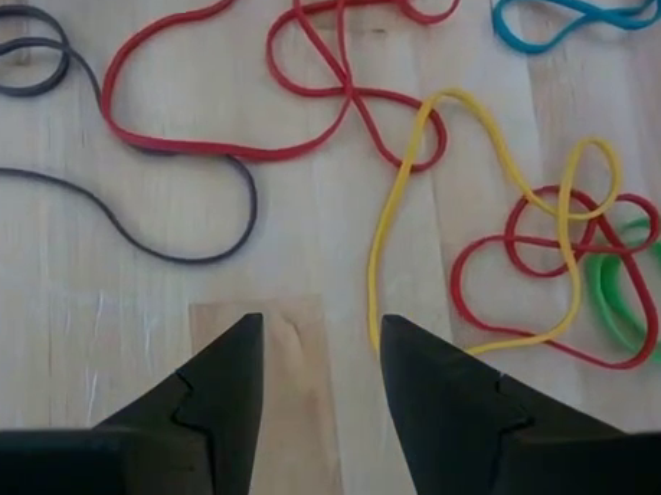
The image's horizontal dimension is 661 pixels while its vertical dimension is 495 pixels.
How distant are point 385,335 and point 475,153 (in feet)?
0.323

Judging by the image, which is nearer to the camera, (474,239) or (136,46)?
(136,46)

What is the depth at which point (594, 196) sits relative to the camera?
7.32 inches

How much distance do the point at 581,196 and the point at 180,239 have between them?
146 mm

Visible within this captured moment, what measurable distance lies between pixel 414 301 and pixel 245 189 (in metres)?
0.068

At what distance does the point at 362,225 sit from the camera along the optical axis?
160mm

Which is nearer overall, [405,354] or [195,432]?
[195,432]

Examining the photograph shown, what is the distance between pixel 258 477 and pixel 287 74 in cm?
13.2

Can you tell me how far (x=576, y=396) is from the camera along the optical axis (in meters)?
0.172

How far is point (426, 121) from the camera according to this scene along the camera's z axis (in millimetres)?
172

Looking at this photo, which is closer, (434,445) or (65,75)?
(434,445)

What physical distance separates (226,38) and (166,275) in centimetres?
8.3

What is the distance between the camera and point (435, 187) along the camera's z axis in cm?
16.9

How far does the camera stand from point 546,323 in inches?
6.83

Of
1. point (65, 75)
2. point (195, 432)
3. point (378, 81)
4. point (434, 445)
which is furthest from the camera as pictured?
point (378, 81)

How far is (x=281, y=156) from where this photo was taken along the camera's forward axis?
15.5 cm

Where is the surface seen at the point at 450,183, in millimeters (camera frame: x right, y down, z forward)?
(42, -23, 171)

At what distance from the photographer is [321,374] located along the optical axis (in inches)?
5.89

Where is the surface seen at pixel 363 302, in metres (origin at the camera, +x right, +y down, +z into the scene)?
(0.010, 0.018, 0.157)

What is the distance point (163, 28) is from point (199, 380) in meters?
0.130

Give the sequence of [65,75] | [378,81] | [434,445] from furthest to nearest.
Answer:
[378,81] → [65,75] → [434,445]

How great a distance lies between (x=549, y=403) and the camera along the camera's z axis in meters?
0.068

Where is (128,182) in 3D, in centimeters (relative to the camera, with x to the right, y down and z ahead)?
(-6.4, -2.1, 14.2)
